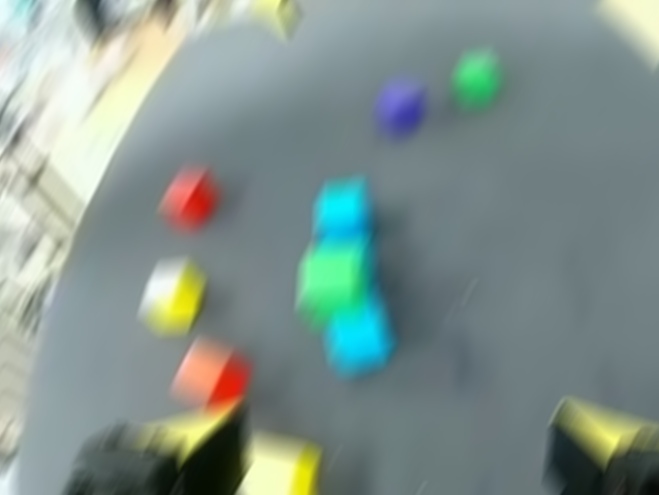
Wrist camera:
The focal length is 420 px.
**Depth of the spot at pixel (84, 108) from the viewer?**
102.0 inches

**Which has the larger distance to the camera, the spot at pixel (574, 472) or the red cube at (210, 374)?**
The red cube at (210, 374)

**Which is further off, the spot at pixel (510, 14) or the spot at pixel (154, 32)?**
The spot at pixel (154, 32)

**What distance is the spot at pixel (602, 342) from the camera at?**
8.3 inches

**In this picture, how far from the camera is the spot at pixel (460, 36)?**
17.5 inches

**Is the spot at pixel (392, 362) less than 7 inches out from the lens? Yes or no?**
No

